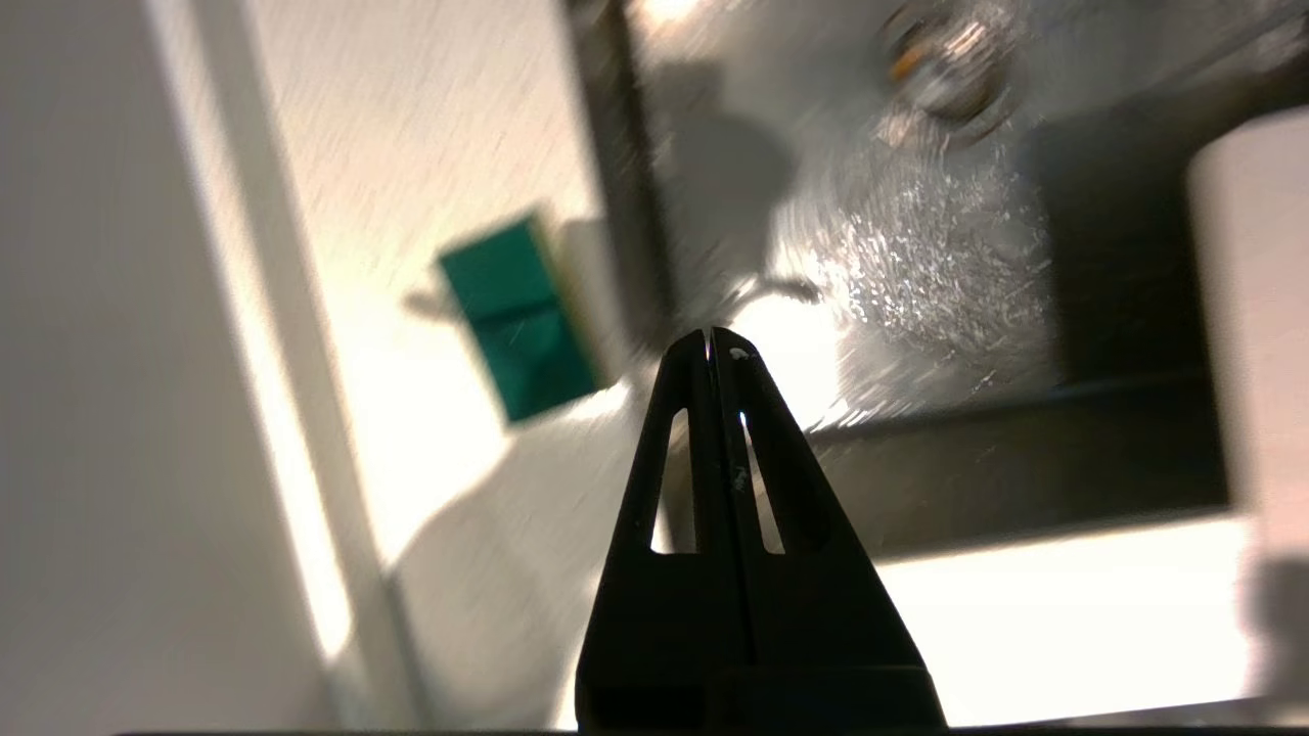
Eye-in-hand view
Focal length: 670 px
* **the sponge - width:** 4.9 centimeters
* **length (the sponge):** 9.2 centimeters
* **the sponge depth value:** 33.4 centimeters
